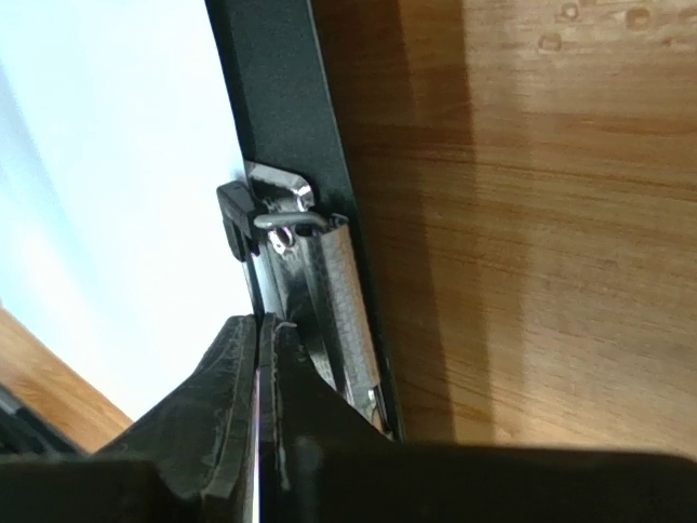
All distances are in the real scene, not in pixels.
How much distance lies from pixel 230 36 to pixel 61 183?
133 millimetres

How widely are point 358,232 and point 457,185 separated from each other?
0.022 metres

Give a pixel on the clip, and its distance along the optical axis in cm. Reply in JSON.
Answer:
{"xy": [324, 302], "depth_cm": 14.1}

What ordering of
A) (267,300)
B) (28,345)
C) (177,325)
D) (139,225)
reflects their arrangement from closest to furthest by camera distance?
(267,300)
(139,225)
(177,325)
(28,345)

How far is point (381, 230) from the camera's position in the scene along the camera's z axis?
0.489ft

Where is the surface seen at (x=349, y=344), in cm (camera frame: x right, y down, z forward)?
(0.0, 1.7, 14.4)

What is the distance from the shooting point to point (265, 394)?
0.098 m

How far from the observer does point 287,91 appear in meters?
0.137

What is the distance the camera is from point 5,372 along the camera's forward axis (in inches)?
20.27

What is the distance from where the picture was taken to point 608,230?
11.6cm

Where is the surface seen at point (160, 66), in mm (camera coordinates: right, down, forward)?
(-45, -46, 161)

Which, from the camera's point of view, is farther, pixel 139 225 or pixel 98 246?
pixel 98 246

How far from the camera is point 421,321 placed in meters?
0.157

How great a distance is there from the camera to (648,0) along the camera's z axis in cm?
9.4

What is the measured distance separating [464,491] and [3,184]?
0.990 feet

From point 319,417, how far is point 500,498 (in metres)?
0.057

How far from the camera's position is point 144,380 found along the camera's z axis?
0.293 metres

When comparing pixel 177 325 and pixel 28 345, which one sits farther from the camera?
pixel 28 345
